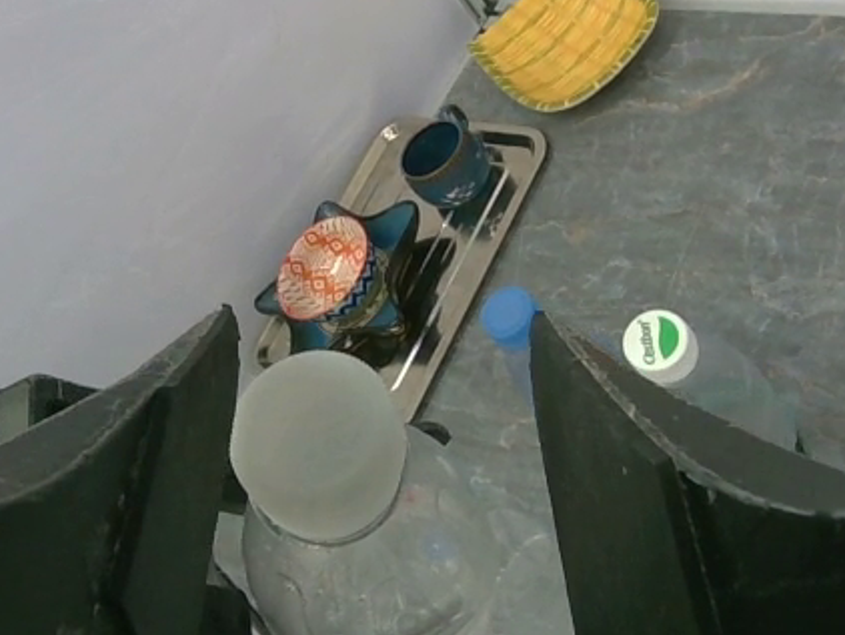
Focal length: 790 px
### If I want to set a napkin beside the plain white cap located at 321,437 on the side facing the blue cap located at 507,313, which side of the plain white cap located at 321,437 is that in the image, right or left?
right

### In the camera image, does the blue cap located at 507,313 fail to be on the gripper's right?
no

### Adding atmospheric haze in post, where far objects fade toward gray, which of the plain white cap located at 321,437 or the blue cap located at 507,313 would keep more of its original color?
the plain white cap

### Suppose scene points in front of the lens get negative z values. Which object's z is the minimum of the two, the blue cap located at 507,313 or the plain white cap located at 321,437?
the blue cap

